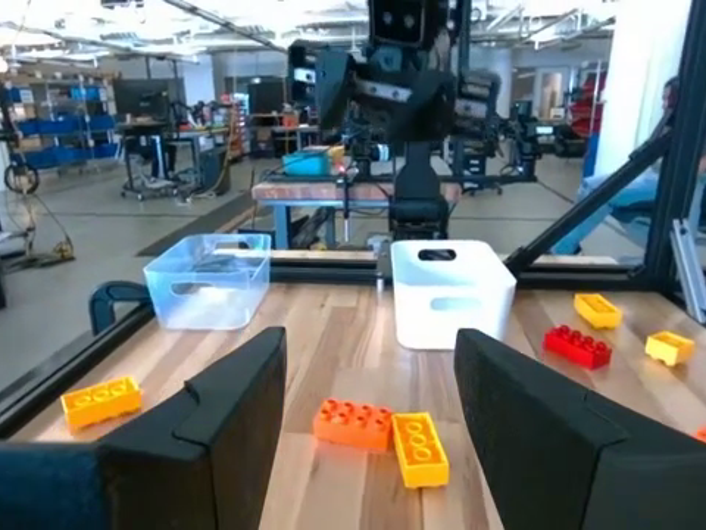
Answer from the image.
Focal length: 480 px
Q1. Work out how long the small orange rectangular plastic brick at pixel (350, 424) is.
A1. It's 6.5 centimetres long.

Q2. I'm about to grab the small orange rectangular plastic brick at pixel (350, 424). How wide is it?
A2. 3.5 centimetres, roughly.

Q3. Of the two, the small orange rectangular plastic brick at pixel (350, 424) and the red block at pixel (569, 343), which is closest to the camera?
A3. The small orange rectangular plastic brick is closer to the camera.

